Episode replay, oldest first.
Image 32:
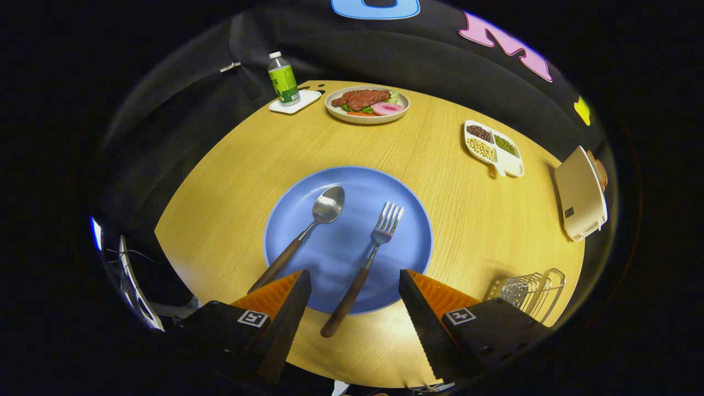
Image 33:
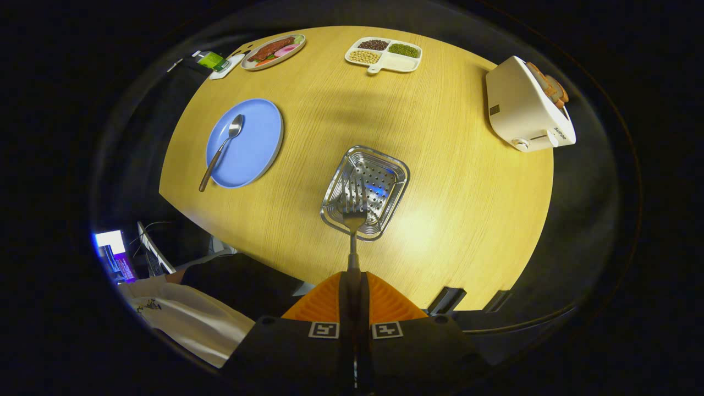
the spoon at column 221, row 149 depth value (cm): 29
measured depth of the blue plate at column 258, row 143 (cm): 30
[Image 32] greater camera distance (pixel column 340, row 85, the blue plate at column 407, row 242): pixel column 340, row 85
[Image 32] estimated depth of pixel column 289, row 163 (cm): 31
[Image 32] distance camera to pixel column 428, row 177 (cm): 28
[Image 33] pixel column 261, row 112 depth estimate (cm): 28
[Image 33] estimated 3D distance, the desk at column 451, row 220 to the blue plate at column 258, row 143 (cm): 38
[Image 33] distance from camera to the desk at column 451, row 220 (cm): 27
